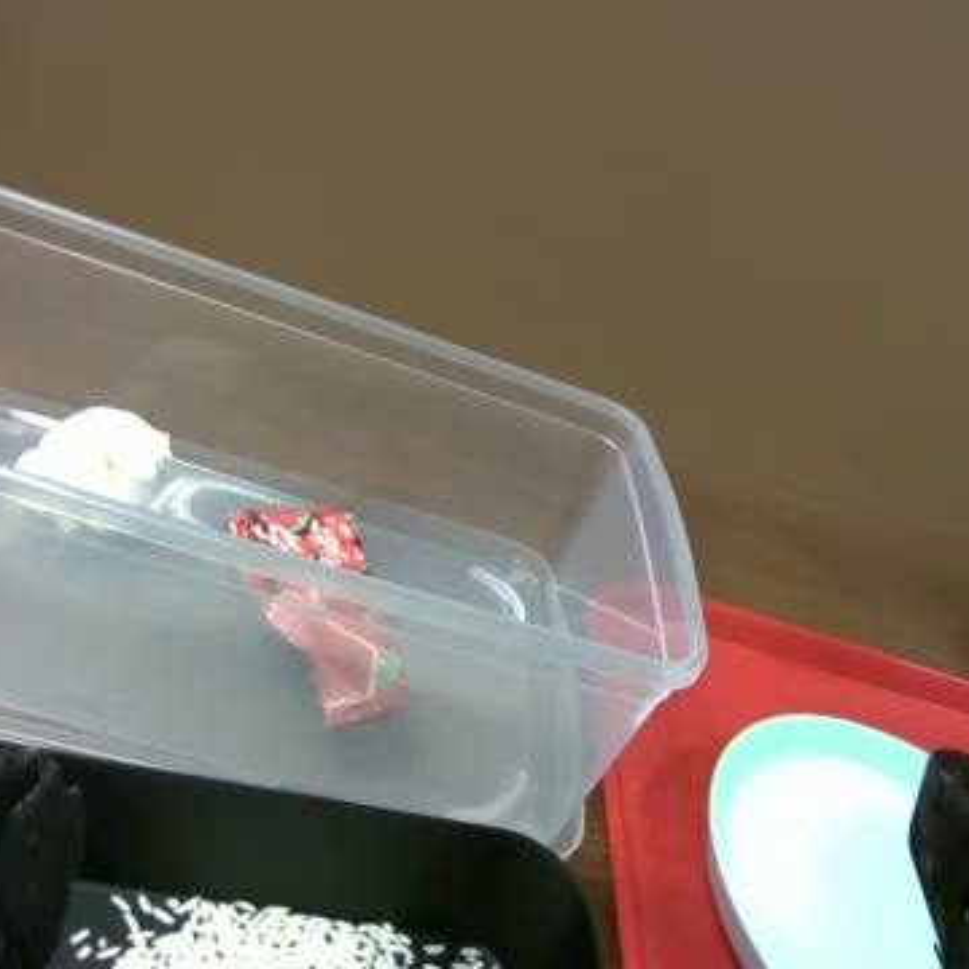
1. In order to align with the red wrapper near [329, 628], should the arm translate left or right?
Left, judging by the image.
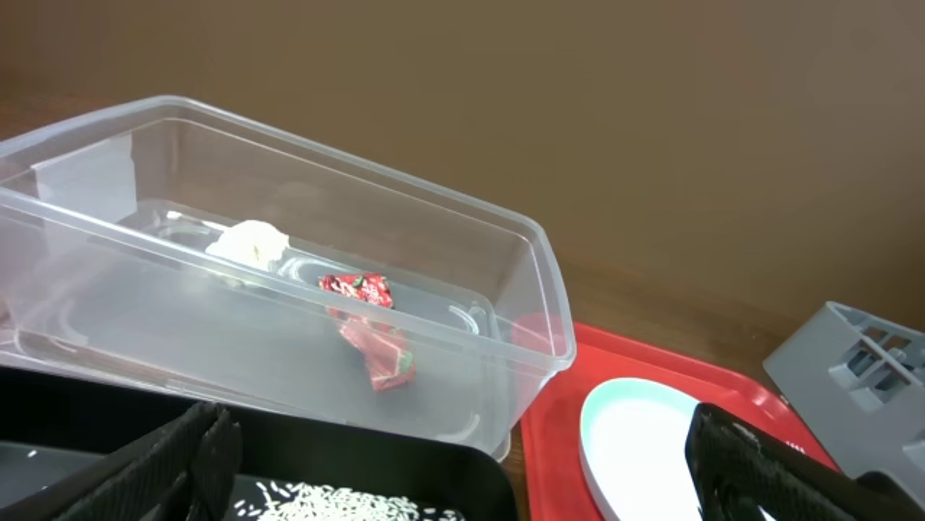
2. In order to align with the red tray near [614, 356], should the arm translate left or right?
Right, judging by the image.
